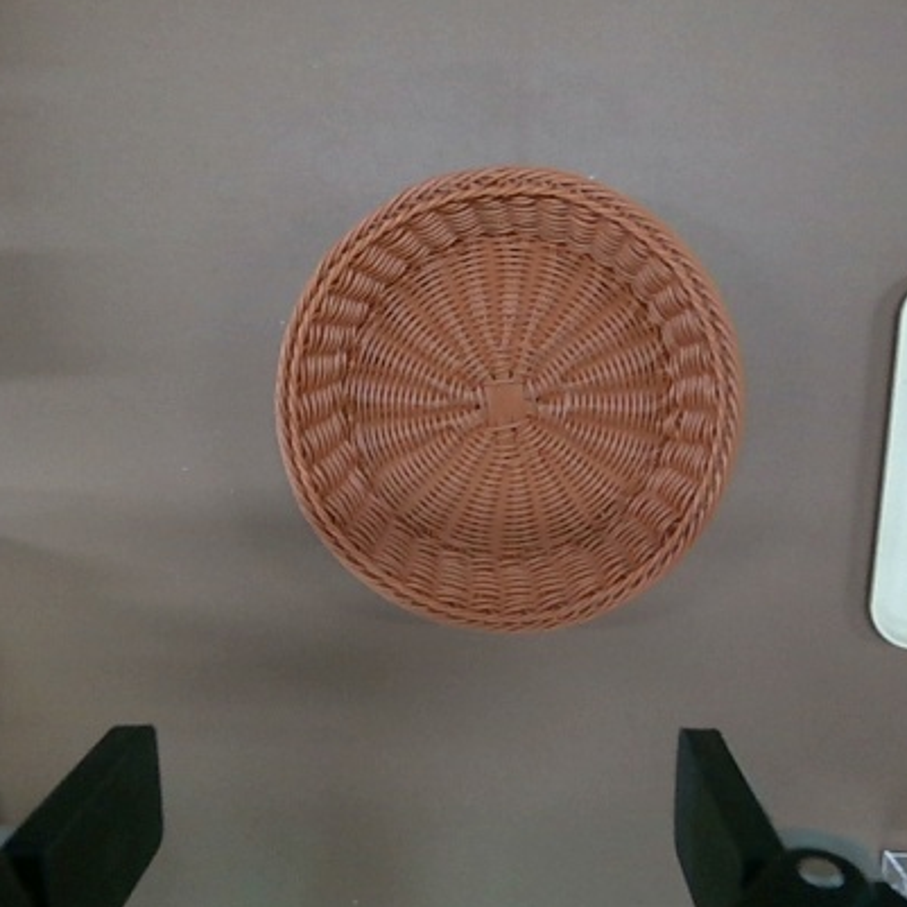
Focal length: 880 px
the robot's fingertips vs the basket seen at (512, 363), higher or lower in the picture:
lower
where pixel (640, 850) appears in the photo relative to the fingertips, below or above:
below
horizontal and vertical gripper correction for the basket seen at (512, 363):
right 0.029 m; up 0.045 m
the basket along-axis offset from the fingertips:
0.434 m
